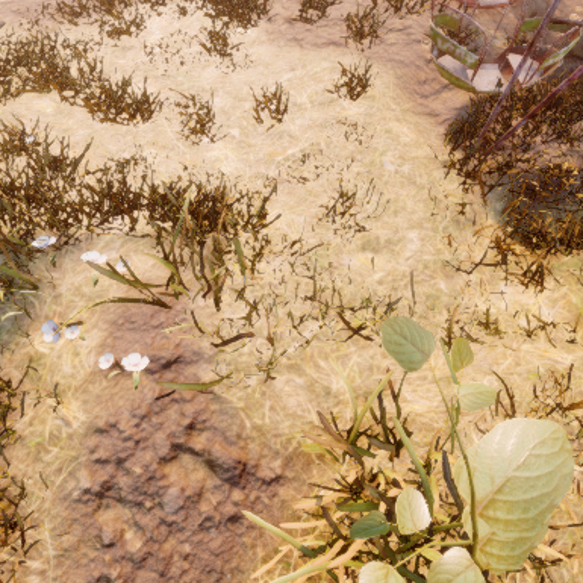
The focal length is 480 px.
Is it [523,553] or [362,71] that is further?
[362,71]

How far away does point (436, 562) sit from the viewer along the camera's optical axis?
2.94 metres

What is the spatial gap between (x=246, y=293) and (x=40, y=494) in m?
2.74

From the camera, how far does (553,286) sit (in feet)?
17.8

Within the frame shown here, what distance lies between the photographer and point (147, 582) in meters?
4.65

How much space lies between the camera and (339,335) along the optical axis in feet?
18.6

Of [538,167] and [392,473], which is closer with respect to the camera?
[392,473]

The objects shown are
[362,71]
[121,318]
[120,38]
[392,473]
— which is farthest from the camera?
[120,38]

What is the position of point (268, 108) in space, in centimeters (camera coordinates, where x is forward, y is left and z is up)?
(761, 32, 288)

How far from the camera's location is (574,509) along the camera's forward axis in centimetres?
371

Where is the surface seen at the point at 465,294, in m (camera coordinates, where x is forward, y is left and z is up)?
(5.74, -2.15, -0.03)

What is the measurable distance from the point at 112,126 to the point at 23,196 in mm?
2192

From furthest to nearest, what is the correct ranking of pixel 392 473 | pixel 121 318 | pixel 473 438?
pixel 121 318, pixel 473 438, pixel 392 473

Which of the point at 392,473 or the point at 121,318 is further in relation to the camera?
the point at 121,318

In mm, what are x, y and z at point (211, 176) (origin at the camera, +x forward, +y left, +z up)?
(7307, 1149, 1717)

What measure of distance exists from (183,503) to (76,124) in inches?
252

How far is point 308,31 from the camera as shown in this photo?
29.5 ft

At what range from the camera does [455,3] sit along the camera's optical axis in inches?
363

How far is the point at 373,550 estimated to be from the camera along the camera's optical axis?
13.6ft

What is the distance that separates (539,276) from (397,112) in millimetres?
3855

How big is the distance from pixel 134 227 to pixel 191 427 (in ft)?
9.02

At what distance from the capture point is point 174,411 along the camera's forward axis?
16.5 ft

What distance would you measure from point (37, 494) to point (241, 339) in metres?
2.33
